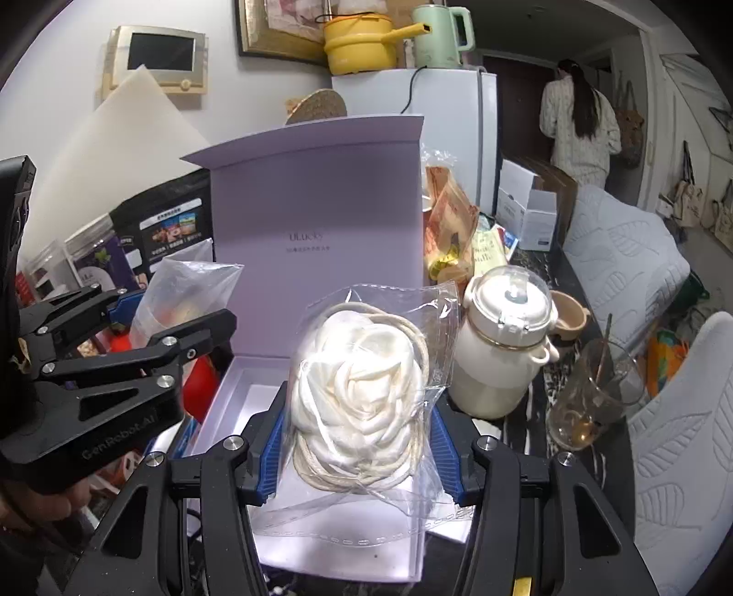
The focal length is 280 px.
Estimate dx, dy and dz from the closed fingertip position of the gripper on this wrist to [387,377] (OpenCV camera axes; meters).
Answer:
(0.010, -0.011, -0.018)

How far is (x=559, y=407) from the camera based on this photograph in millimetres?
244

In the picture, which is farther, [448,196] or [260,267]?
[260,267]

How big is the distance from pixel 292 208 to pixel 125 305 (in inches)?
7.08

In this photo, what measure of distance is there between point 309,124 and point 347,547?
0.367 metres

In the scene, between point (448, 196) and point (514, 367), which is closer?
point (514, 367)

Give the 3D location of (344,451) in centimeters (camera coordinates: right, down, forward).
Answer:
(-0.6, 5.1, 9.4)

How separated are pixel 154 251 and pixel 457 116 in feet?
2.677

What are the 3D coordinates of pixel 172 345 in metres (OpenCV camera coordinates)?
(-0.080, 0.014, 0.100)

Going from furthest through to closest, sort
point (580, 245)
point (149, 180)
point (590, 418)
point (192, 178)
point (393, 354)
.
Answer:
point (580, 245)
point (149, 180)
point (192, 178)
point (590, 418)
point (393, 354)

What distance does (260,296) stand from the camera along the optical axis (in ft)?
0.951

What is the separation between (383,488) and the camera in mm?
90

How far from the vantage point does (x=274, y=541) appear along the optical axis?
0.195 m

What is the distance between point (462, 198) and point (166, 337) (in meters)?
0.232

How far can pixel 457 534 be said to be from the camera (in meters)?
0.180

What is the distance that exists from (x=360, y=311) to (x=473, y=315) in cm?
14.2

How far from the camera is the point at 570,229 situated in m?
0.574

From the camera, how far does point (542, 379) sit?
31.7 centimetres

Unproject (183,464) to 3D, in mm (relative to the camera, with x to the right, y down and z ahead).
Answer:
(-55, 47, 65)

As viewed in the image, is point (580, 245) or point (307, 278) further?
point (580, 245)

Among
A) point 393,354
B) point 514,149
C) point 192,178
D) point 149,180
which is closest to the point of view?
point 393,354

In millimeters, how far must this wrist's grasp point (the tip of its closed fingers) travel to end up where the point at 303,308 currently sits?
175

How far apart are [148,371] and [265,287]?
204 millimetres

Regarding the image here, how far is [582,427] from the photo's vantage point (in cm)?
21.3

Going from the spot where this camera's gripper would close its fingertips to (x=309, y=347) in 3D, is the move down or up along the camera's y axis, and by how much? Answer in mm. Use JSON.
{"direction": "up", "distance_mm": 21}

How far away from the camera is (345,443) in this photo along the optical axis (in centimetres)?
9.5

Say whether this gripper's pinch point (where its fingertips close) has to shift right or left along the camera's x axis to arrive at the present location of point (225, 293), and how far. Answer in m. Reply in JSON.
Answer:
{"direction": "left", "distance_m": 0.071}
